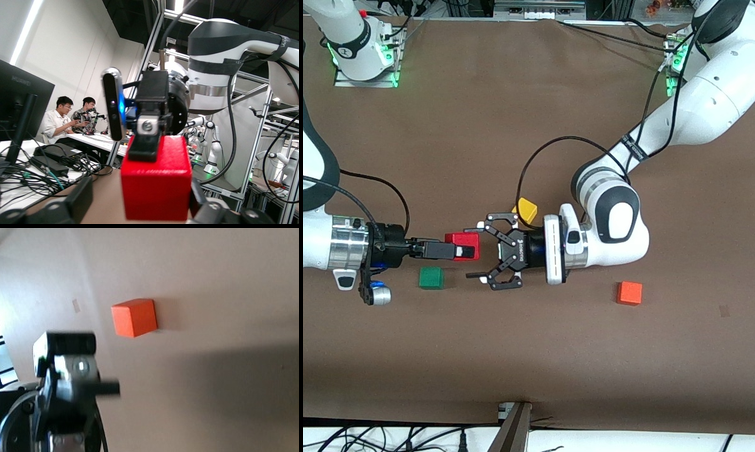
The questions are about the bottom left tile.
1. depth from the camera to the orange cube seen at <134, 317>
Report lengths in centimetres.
54.6 centimetres.
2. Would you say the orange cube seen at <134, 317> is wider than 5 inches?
No.
